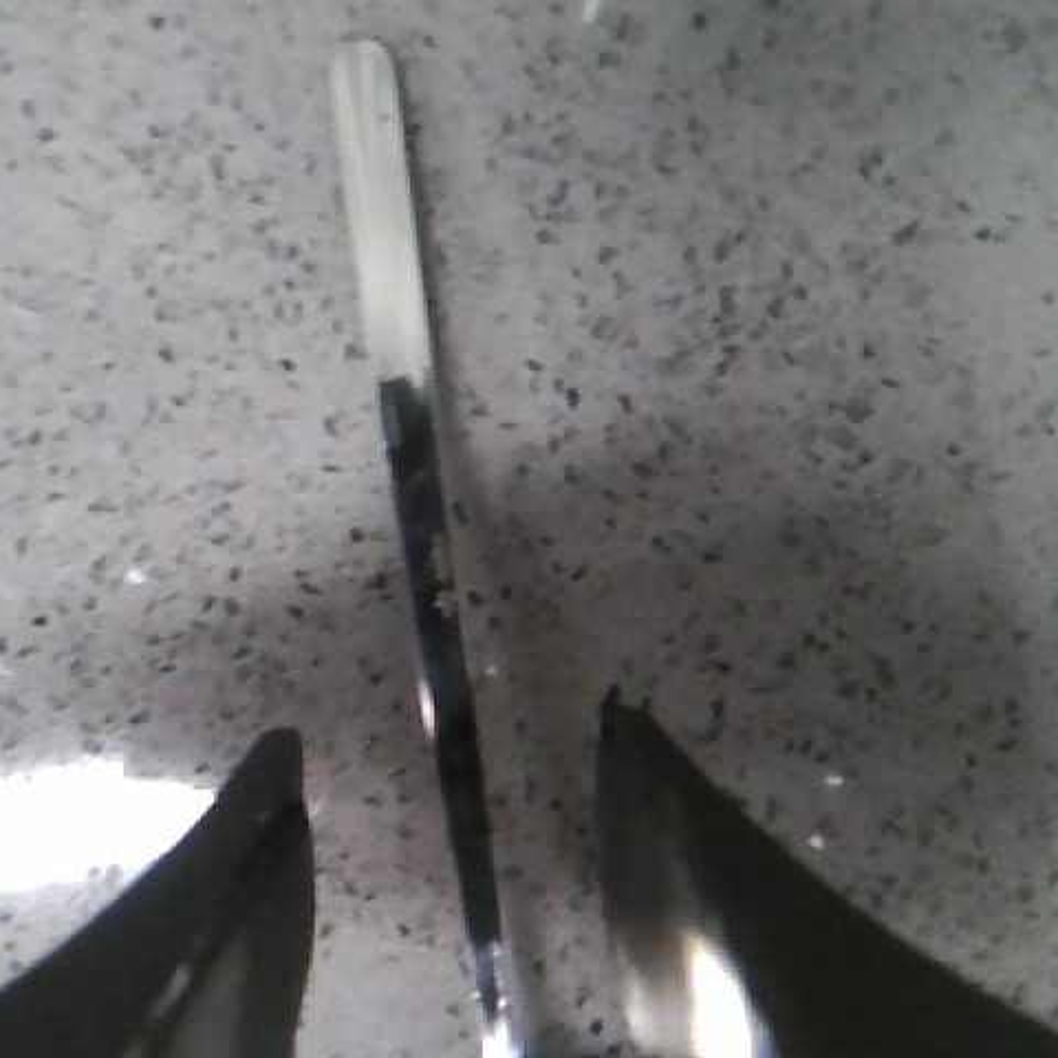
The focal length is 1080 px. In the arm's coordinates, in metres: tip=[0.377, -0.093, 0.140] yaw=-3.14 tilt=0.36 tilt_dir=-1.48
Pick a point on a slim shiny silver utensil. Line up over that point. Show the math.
Slim shiny silver utensil: pixel (364, 78)
Spot straight below the gripper: (466, 741)
Error right in the picture: about -0.012 m
Error up in the picture: about 0.088 m
Picture right, in the arm's axes = (cos(yaw), sin(yaw)) = (cos(-3.14), sin(-3.14)) = (-1.000, -0.002)
Picture up, in the arm's axes = (-sin(yaw), cos(yaw)) = (0.002, -1.000)
Move = error right * picture right + error up * picture up = -0.012 * (-1.000, -0.002) + 0.088 * (0.002, -1.000) = (0.012, -0.088) m
Target = tip + move = (0.377, -0.093) + (0.012, -0.088) = (0.389, -0.181) m
Length of the move = sqrt(0.012^2 + (-0.088)^2) = 0.089 m
Lined up before moving (within 0.02 m)? 0.089 >= 0.02, so no
